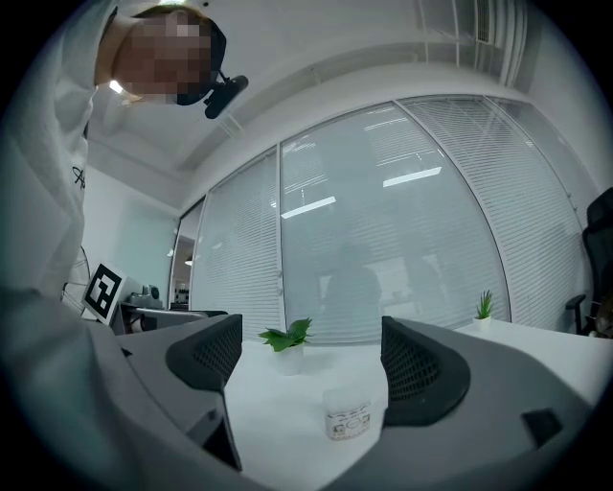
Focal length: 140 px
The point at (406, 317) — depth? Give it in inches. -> 18.4 inches
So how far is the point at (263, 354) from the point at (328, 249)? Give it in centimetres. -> 54.2 centimetres
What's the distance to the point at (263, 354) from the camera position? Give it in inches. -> 19.9 inches
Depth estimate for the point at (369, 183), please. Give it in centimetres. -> 67.9 centimetres
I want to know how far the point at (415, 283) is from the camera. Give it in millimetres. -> 488 millimetres
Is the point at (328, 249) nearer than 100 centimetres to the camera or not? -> yes
